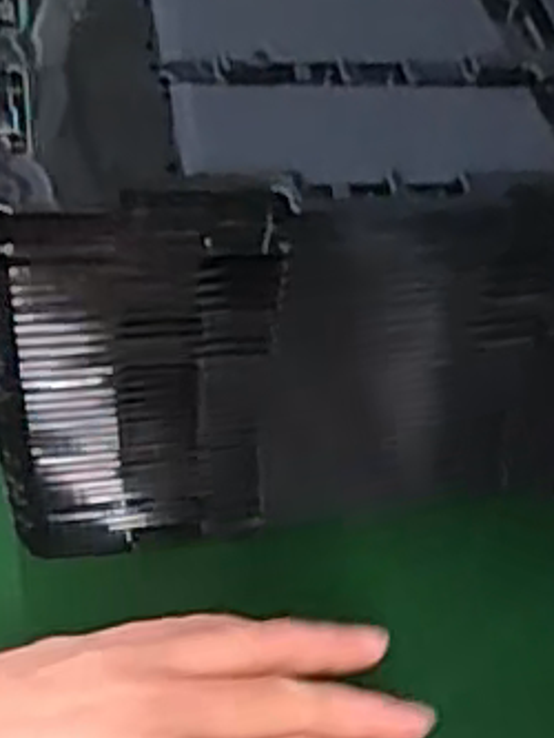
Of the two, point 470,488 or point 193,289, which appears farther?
point 470,488

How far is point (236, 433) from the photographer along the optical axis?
0.381 meters

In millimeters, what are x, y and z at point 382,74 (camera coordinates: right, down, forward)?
(31, -87, 392)

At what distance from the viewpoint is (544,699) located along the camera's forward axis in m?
0.386

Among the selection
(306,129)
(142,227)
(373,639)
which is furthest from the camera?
(306,129)

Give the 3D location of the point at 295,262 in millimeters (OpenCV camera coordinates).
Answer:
(5, -27, 338)

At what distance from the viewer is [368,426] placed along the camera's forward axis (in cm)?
38.6

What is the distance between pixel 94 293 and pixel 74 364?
0.028m

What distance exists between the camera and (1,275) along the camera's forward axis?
326 millimetres

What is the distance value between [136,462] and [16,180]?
103 mm

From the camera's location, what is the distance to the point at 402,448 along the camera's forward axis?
0.395m

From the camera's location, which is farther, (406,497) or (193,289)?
(406,497)

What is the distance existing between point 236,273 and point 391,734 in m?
0.131

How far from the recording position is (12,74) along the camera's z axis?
36.1cm

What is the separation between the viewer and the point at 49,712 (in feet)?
0.952

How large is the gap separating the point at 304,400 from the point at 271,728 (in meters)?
0.104

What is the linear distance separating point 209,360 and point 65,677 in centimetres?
10.1

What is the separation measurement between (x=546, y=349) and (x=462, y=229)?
56mm

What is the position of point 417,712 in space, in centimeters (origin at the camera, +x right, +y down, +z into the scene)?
(4.0, 9.7, 34.8)

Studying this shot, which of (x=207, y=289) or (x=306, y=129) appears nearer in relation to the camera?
(x=207, y=289)

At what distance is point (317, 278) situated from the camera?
0.343 meters

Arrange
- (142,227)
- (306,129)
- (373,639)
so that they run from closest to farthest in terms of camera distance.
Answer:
1. (142,227)
2. (373,639)
3. (306,129)

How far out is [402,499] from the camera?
1.358 ft
